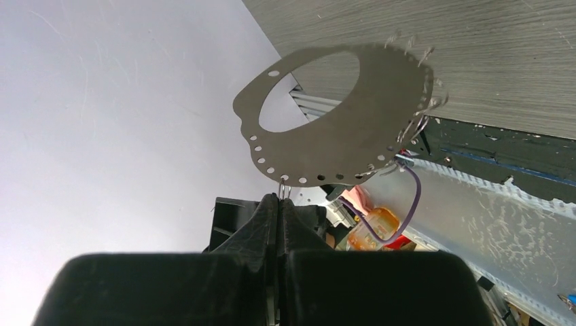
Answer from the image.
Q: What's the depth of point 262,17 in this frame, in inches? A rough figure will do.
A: 22 in
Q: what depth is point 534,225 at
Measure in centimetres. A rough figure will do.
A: 39 cm
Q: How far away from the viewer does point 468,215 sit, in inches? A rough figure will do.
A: 20 in
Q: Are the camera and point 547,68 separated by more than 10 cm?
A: yes
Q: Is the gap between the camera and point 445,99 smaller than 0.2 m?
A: no
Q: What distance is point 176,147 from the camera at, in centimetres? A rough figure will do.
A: 68 cm
